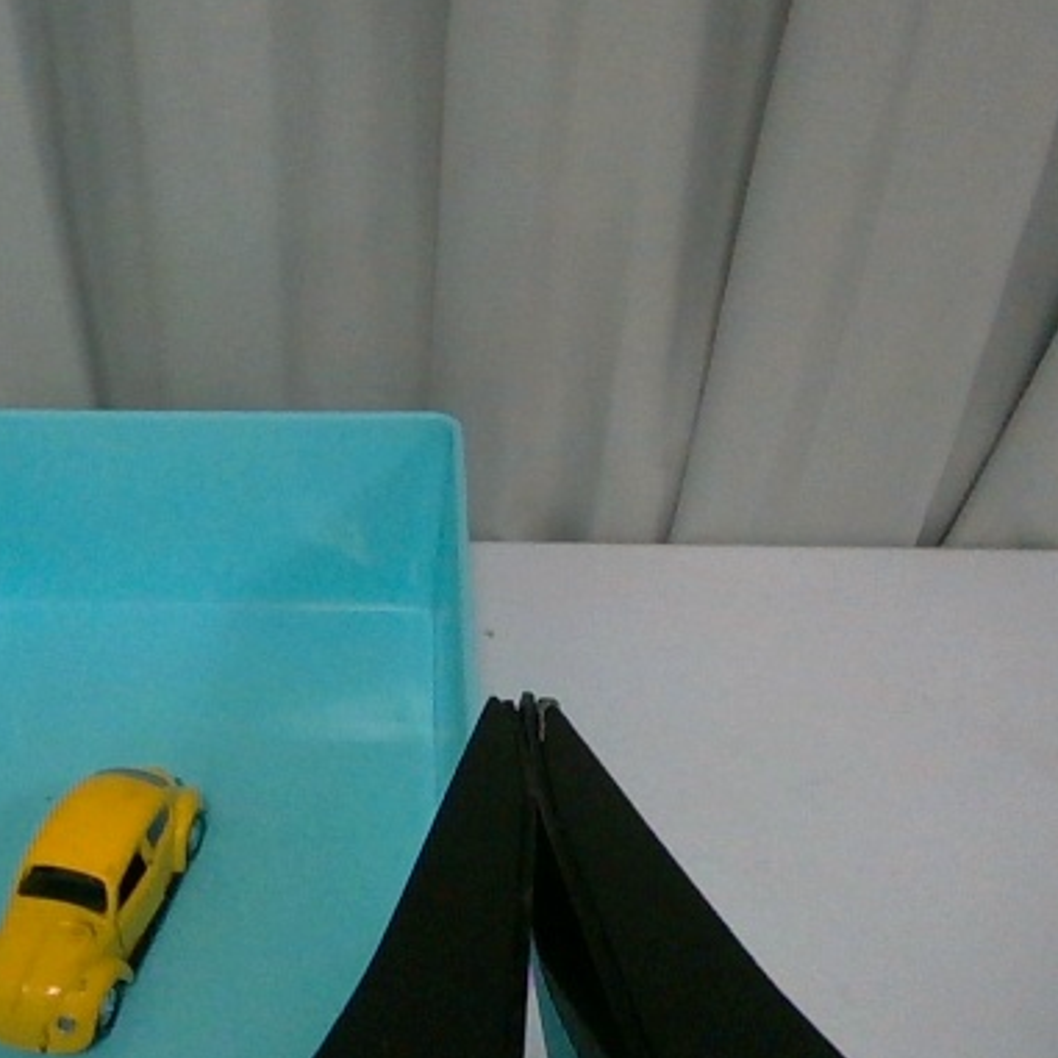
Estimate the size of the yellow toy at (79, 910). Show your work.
True span ≈ 9.2 cm
Edges: (13, 1046), (149, 770)
Span in pixels = sqrt((149 - 13)^2 + (1046 - 770)^2) = 308 px
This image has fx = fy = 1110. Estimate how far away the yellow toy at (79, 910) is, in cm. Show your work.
Distance = focal length * true span / span in pixels = 1110 * 9.2 / 308 = 33.2 cm
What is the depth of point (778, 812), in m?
0.43
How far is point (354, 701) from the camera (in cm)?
47.1
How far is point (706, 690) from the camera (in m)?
0.49
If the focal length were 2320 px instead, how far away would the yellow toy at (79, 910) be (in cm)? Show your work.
Distance = focal length * true span / span in pixels = 2320 * 9.2 / 308 = 69.3 cm
